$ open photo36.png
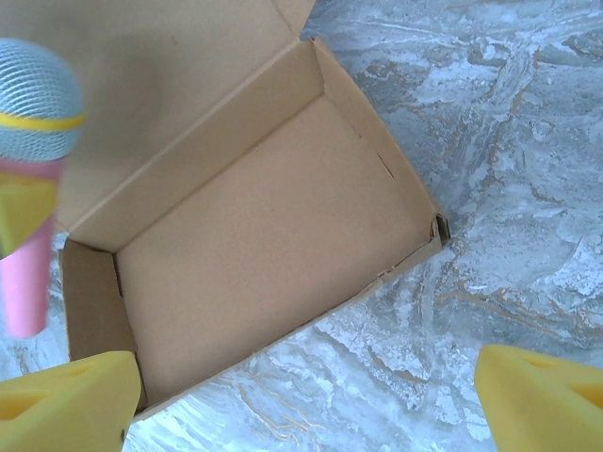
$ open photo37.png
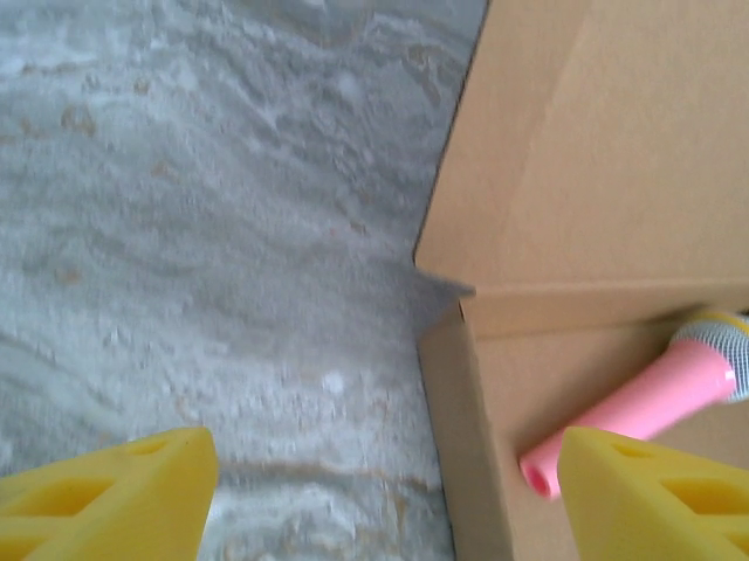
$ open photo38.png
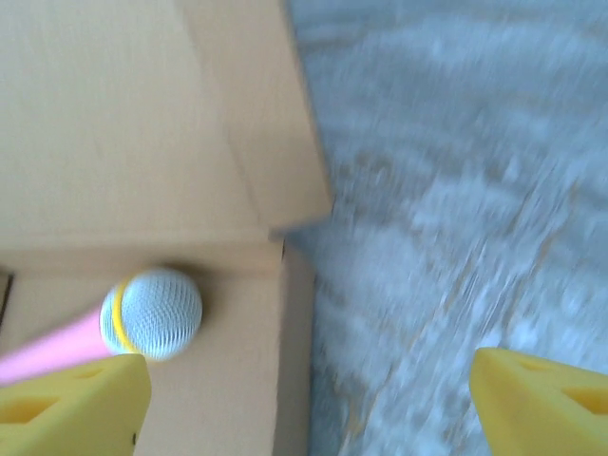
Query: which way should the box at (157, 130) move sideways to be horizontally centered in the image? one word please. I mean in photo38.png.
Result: right
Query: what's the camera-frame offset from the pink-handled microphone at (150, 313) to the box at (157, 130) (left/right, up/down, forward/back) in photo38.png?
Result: right 18 mm, up 89 mm, back 36 mm
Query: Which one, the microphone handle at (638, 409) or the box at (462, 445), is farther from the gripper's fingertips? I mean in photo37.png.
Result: the microphone handle
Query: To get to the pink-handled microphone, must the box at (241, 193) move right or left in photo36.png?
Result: left
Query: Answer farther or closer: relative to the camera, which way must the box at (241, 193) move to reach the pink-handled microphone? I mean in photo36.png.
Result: closer
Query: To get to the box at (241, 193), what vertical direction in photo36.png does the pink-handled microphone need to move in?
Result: down
